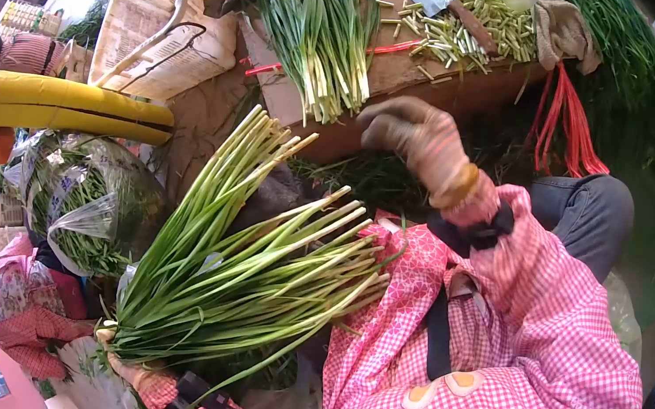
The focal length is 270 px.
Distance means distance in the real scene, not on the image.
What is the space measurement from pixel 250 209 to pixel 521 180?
661 millimetres

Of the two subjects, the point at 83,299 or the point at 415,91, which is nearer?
the point at 415,91

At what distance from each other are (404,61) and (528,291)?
38.0 cm

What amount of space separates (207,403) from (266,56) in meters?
0.585

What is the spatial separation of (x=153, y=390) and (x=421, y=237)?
0.429 metres

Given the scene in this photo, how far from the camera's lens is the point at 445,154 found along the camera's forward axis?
230 millimetres

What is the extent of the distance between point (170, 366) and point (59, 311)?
0.862m

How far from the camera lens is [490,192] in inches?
8.69

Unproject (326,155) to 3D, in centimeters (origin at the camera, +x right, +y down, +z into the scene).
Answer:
(-0.2, -13.0, 70.7)

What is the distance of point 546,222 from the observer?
407 millimetres

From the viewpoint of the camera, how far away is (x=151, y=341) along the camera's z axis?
249 mm

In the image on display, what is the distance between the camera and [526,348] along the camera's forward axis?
0.206 metres

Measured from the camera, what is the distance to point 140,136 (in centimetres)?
78.7

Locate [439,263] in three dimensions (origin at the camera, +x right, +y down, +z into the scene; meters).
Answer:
(0.154, 0.077, 0.343)

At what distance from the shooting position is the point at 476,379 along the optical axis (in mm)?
174

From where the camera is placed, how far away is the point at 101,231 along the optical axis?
0.445 metres

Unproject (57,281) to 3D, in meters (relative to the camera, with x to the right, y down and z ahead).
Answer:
(-1.002, 0.268, 0.596)

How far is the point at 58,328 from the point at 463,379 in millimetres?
1235

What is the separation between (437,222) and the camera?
29.5 centimetres
